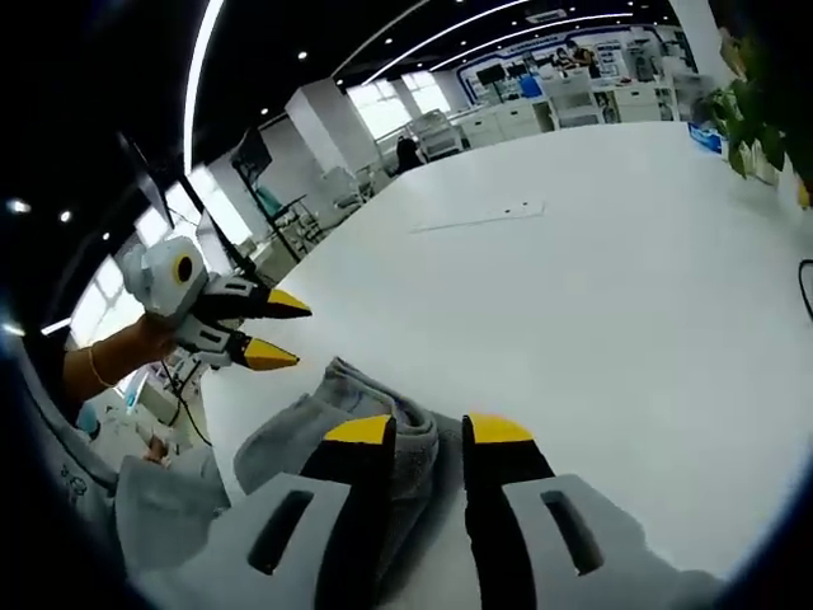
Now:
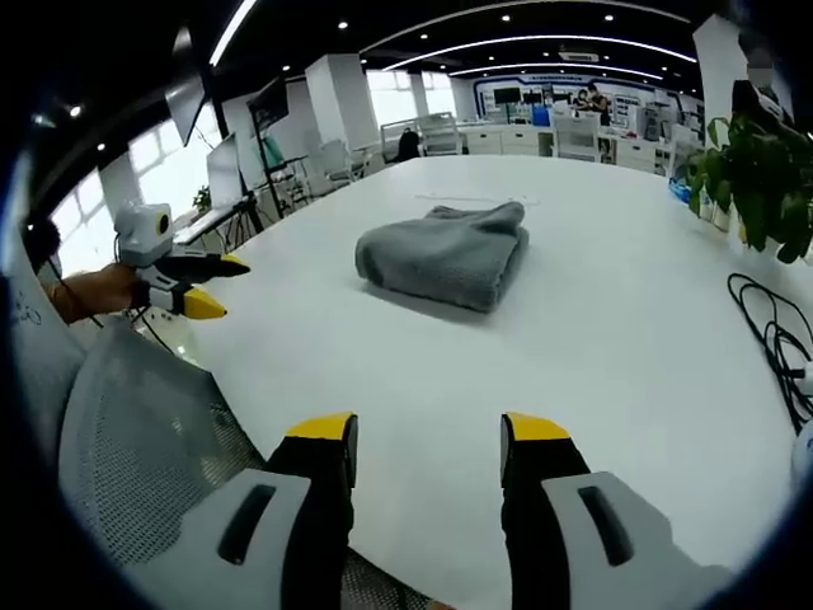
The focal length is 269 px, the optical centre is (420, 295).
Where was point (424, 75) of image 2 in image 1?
[405, 78]
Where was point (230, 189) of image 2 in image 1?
[224, 263]
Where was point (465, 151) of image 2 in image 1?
[466, 145]
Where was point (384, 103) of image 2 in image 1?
[374, 117]
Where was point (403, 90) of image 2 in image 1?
[389, 99]
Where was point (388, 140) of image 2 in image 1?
[385, 153]
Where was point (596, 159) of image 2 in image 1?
[599, 117]
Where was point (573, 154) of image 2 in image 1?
[574, 118]
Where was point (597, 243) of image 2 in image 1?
[634, 266]
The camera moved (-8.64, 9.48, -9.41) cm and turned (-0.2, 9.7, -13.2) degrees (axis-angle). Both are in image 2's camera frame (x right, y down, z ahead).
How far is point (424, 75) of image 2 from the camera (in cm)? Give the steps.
Same point in image 1: (405, 78)
Lens distortion: too large to triangulate
Depth by eye: about 495.2 cm
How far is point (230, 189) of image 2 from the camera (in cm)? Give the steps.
Same point in image 1: (224, 263)
Lens distortion: too large to triangulate
Depth by eye: about 71.0 cm
